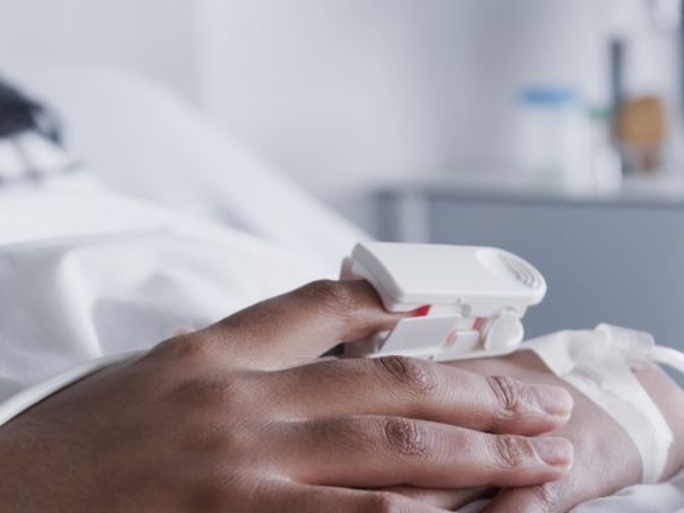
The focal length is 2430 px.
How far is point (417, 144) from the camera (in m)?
1.942
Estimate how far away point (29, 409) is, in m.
0.832
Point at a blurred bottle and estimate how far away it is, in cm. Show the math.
Location: (555, 137)
Endpoints: (541, 87), (568, 183)
Size in pixels = sqrt((568 - 541)**2 + (183 - 87)**2) = 100 px
Actual size ~ 7.8 cm
Distance from the camera = focal length * actual size / size in pixels = 2430 * 7.8 / 100 = 189.5 cm
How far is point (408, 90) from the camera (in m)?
1.931
